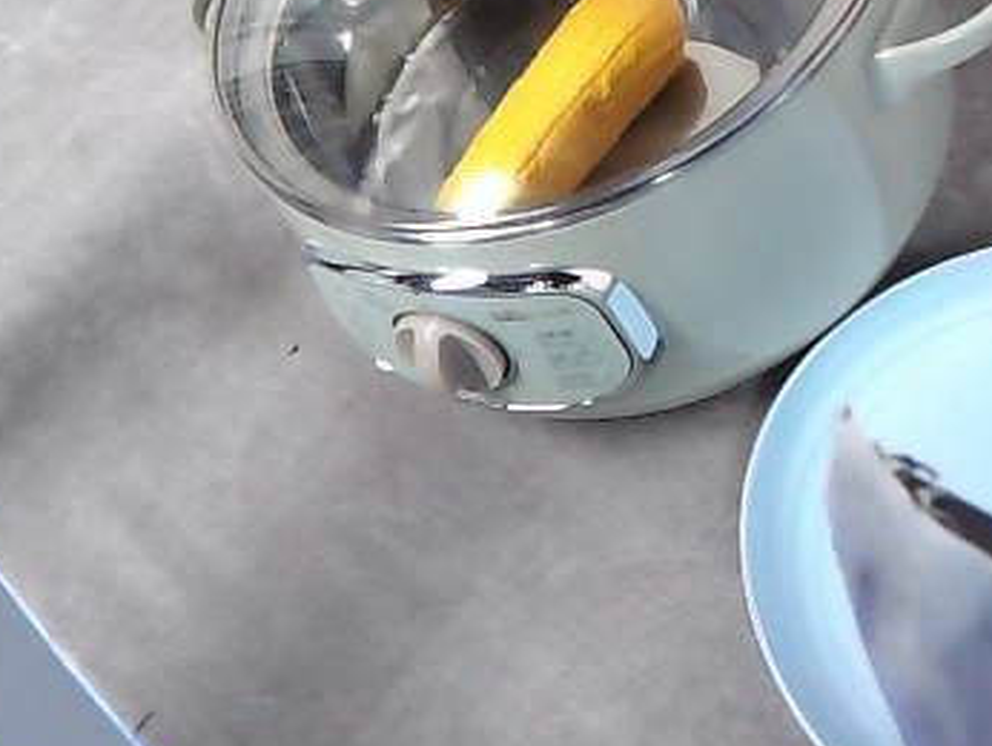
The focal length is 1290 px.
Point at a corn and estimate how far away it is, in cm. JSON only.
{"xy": [609, 55], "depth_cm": 46.3}
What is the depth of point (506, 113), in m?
0.47
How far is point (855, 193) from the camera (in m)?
0.40
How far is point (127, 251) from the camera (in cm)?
64.1
